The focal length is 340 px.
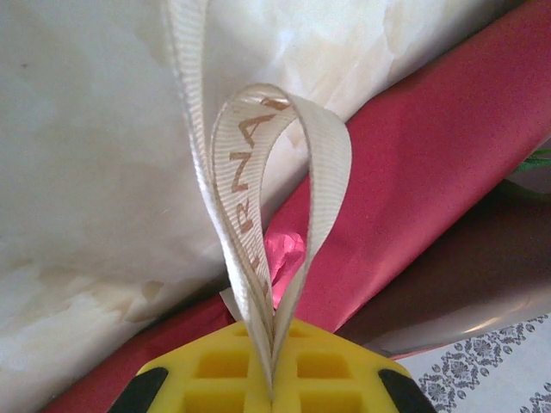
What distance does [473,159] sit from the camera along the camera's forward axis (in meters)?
0.123

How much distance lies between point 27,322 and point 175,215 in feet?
0.153

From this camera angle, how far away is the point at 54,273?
0.269 feet

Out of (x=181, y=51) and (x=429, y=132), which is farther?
(x=429, y=132)

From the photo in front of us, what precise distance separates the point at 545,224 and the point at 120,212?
0.499 ft

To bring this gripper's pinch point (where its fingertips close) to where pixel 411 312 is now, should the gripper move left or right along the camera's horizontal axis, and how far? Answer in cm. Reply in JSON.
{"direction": "right", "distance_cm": 5.5}

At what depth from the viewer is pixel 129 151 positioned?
0.072 m

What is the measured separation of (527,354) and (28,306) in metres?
0.788

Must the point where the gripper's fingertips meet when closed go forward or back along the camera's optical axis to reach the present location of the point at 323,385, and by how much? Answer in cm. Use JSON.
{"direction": "back", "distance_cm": 3.4}

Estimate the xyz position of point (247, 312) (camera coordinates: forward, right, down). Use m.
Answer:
(0.069, -0.005, 0.021)

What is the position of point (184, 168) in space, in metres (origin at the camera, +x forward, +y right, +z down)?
(0.086, -0.022, -0.011)

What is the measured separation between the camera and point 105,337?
4.69 inches

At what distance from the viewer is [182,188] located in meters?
0.091

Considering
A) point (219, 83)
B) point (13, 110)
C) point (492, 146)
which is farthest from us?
point (492, 146)

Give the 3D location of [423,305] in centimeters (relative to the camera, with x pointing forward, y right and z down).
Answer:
(13.2, 6.0, 3.8)

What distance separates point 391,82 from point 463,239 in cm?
7.1

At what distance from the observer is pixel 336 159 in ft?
0.240

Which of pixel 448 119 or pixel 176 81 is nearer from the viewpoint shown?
pixel 176 81

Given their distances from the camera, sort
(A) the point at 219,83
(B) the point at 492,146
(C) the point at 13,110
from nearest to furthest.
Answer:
(C) the point at 13,110
(A) the point at 219,83
(B) the point at 492,146

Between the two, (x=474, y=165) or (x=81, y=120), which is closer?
(x=81, y=120)

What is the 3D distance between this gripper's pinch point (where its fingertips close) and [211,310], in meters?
0.051

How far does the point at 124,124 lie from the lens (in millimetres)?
66

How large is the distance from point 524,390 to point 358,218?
70.1 cm

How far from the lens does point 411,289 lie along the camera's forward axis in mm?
135

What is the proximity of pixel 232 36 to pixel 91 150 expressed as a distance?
1.43 inches

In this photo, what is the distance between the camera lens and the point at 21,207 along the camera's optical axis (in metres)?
0.065

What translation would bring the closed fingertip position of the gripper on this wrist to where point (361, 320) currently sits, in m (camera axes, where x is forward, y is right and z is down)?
(0.044, 0.036, 0.011)
